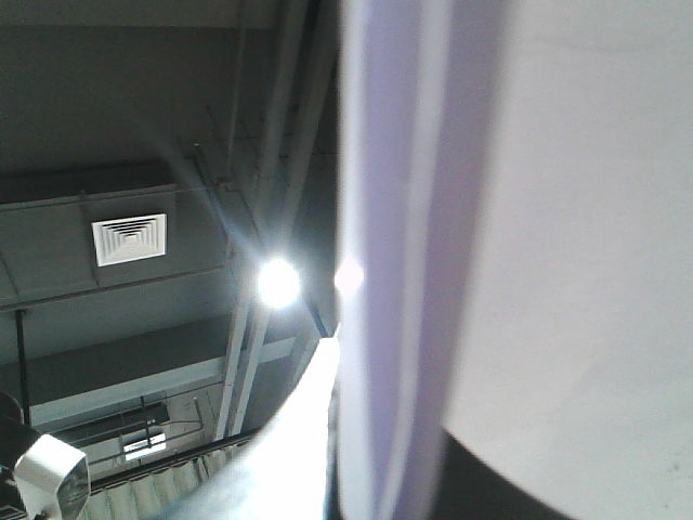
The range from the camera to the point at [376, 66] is 11.1 centimetres.
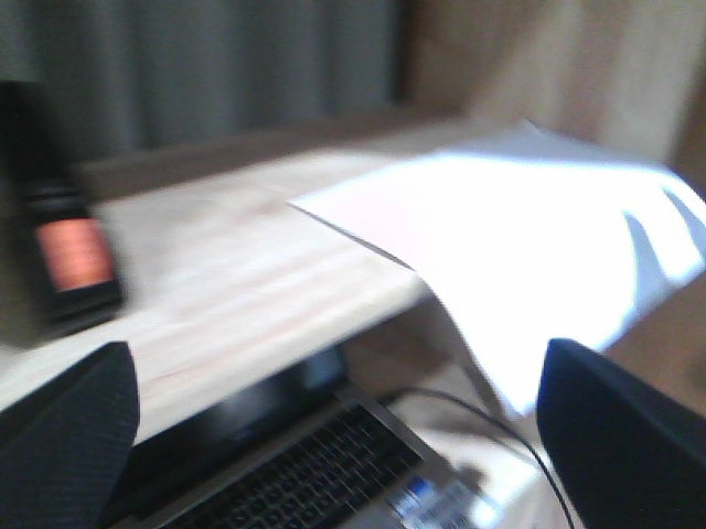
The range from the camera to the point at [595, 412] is 10.0 centimetres.
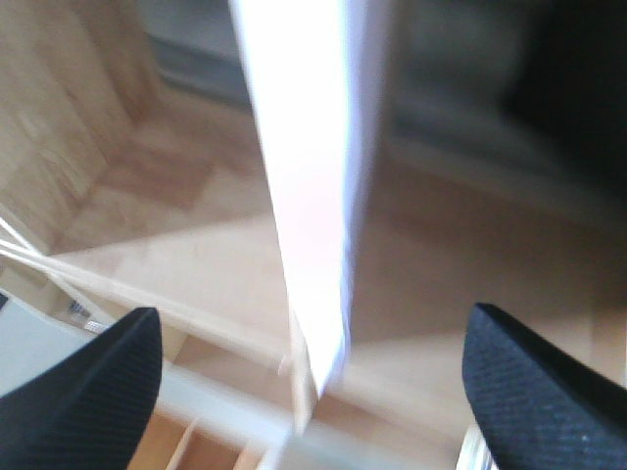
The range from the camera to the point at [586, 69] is 46.3 centimetres.
